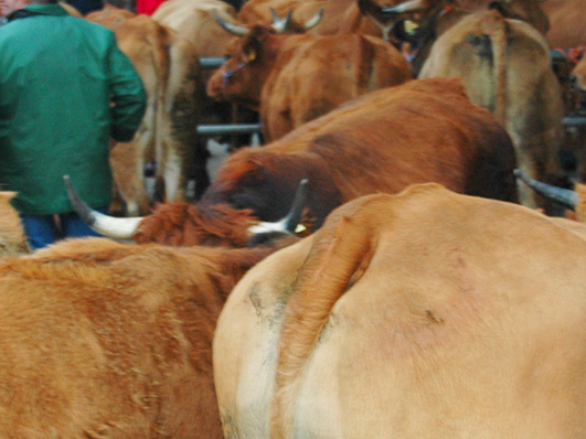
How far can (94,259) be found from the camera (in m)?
3.03

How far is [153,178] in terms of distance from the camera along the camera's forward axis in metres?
9.79

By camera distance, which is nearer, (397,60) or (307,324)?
(307,324)

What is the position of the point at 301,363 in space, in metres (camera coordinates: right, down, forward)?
(0.02, 0.30, 2.50)

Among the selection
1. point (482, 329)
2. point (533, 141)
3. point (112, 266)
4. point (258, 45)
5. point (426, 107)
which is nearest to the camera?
point (482, 329)

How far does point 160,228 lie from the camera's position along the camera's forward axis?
3753mm

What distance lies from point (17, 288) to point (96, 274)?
23 centimetres

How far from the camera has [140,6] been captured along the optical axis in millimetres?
12011

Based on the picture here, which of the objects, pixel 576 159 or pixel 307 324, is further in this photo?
pixel 576 159

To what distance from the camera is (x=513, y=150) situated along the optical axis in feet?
22.0

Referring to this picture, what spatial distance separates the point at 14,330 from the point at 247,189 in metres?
2.10

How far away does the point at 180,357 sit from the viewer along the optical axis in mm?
2939

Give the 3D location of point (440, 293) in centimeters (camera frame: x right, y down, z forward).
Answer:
(31, 16, 249)

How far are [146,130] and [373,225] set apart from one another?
227 inches

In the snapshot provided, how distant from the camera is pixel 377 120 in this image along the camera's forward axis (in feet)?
18.8

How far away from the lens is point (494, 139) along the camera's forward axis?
6.15 m

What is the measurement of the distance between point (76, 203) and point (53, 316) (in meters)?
1.33

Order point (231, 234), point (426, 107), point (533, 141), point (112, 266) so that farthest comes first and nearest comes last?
point (533, 141), point (426, 107), point (231, 234), point (112, 266)

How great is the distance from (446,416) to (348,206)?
0.55 meters

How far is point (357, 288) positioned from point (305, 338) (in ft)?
0.50

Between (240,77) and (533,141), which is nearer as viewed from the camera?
(533,141)

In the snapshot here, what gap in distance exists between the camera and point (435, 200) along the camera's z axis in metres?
2.75

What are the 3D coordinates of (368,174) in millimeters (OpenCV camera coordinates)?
(335, -201, 5329)
